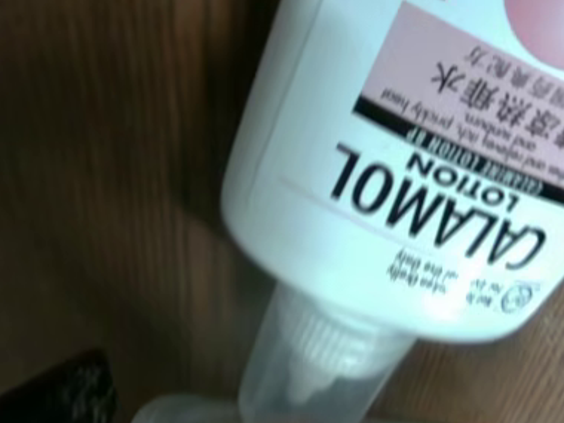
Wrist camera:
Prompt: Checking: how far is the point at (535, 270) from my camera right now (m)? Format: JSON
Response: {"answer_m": 0.07}

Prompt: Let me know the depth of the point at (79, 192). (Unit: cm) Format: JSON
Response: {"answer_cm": 12}

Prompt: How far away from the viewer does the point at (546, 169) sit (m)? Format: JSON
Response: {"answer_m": 0.06}

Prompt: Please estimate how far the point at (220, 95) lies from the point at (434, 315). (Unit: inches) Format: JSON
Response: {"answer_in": 2}

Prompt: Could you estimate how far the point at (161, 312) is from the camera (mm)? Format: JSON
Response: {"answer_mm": 133}

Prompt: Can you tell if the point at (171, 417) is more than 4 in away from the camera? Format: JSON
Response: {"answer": true}

